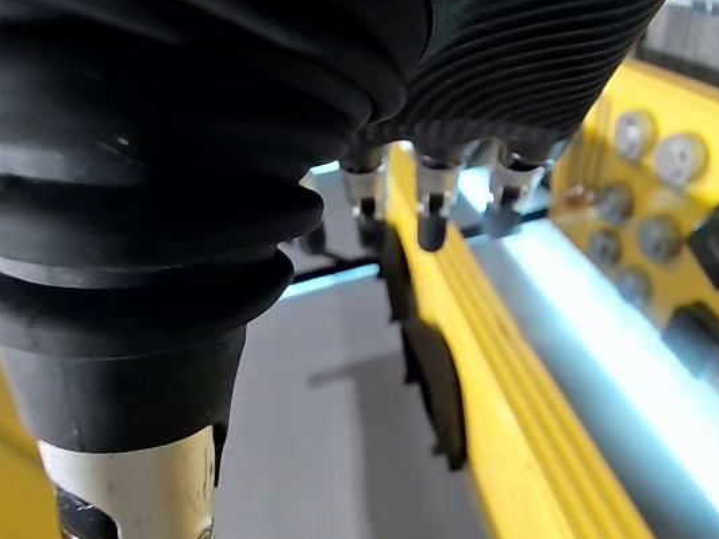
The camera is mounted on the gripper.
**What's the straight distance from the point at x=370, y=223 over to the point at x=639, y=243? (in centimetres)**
79.3 cm.

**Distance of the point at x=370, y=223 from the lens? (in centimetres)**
17.2 cm.

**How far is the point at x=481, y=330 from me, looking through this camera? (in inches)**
15.1 in.

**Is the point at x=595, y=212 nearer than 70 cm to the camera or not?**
No.

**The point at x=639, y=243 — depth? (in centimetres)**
76.3 cm.

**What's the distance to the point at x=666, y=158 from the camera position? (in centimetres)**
65.8 cm.

